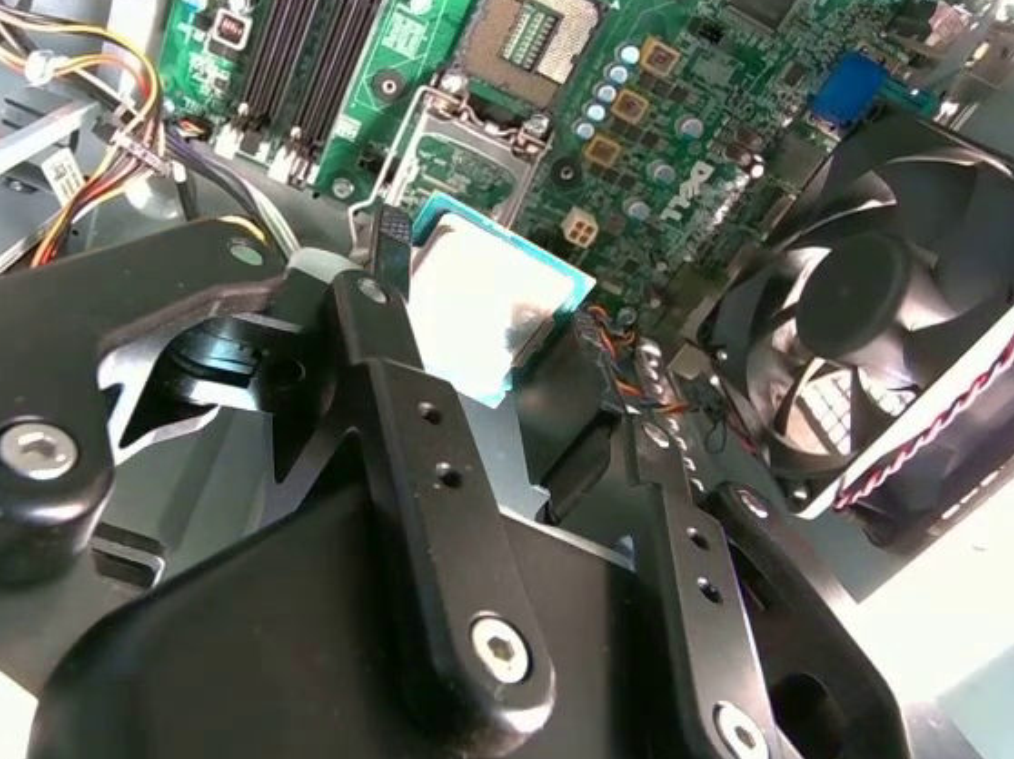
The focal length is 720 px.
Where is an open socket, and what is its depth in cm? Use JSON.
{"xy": [531, 40], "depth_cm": 25.2}
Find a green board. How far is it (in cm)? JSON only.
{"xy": [682, 118], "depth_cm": 26.2}
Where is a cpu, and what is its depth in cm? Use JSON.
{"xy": [491, 289], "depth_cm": 14.6}
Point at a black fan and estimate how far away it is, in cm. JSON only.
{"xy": [873, 305], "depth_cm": 18.5}
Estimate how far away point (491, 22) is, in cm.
24.9
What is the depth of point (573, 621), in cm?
8.0
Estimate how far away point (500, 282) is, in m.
0.145
